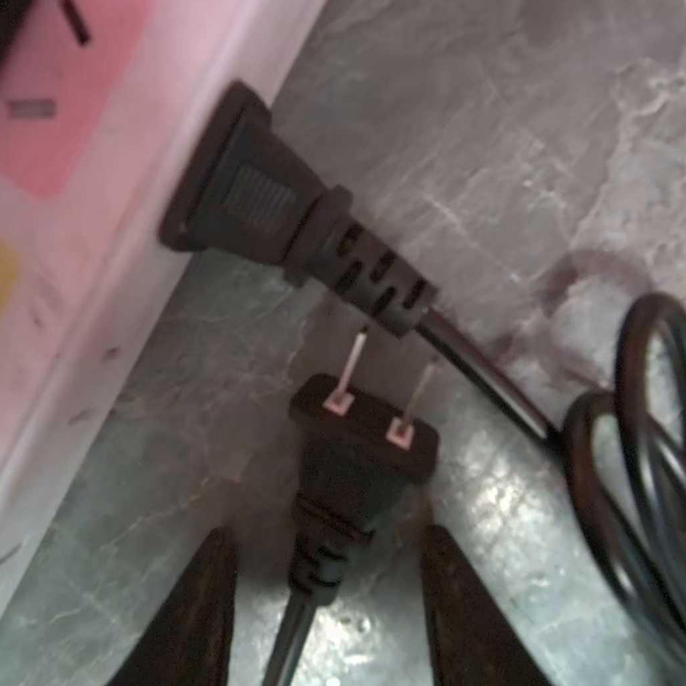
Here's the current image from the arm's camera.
What is the vertical displacement of the black plug at pixel x=254, y=206 from the gripper axis in the gripper's frame, in mm? Use a full sentence.
Relative to where the jaws point in the wrist view, the black plug at pixel x=254, y=206 is 68 mm up.
How far are the fingers' ends from the two-prong plug at pixel x=369, y=453, in mm? Use a full sentence.
The distance separating the two-prong plug at pixel x=369, y=453 from the fingertips is 29 mm.
Determine the left-right offset of the black plug at pixel x=254, y=206 from the fingertips. (in mm) Use a full sentence.
Centering the tool tip on the black plug at pixel x=254, y=206 calls for a sideways translation of 13 mm to the left.
How far must I push the gripper forward so the fingertips line up with the black plug at pixel x=254, y=206, in mm? Use a full sentence.
Along where the gripper points, the separation between its tips and the black plug at pixel x=254, y=206 is 9 mm.
